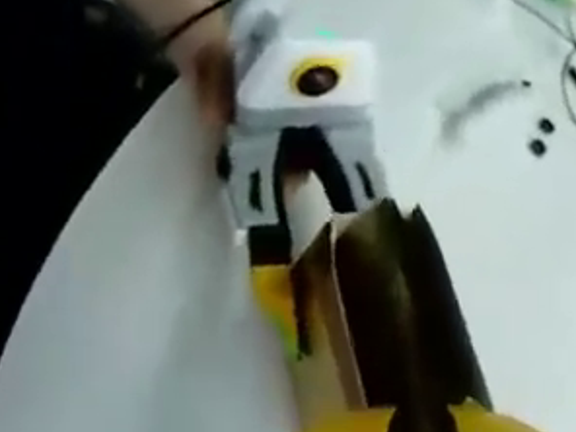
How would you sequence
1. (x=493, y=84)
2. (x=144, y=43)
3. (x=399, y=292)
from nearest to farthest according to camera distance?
(x=399, y=292), (x=493, y=84), (x=144, y=43)

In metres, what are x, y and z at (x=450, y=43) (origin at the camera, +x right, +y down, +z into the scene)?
(0.184, -0.211, 0.438)

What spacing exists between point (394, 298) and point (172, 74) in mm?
502

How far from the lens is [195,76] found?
308 mm

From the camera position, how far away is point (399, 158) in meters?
0.355

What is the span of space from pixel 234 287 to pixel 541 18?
0.626 meters

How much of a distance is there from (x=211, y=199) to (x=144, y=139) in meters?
0.075

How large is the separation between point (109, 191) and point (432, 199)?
0.881ft

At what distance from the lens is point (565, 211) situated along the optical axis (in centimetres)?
37.9

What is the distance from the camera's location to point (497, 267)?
0.333 m

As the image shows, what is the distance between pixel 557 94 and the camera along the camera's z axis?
45.8cm

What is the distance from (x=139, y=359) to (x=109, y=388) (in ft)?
0.099

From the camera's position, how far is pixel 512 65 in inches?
17.92

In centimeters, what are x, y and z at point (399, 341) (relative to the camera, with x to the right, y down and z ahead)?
(3.5, 4.1, 12.7)

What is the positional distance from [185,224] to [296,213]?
3.34 inches

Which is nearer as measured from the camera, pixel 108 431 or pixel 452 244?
pixel 108 431

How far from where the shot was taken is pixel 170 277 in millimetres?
278

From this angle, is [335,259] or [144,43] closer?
[335,259]

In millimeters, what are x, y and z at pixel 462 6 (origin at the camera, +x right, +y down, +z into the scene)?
(221, -294, 481)

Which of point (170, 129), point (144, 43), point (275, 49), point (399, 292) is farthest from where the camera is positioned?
point (144, 43)

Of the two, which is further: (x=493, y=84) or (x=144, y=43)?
(x=144, y=43)

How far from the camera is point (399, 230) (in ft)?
0.450

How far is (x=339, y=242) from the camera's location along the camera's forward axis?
0.485 ft
